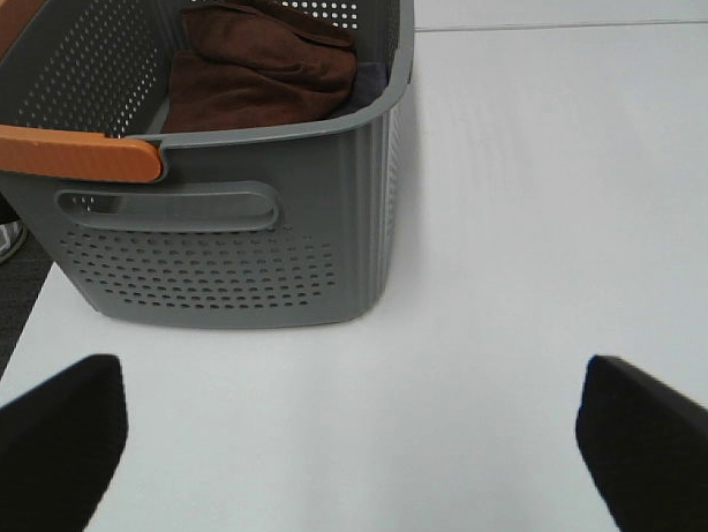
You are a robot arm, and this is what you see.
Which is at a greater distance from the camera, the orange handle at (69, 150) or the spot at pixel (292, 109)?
the spot at pixel (292, 109)

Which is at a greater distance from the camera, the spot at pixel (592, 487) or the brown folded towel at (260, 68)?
the brown folded towel at (260, 68)

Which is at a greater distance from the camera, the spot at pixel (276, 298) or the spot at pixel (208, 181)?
the spot at pixel (276, 298)

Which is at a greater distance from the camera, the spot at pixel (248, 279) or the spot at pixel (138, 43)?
the spot at pixel (138, 43)

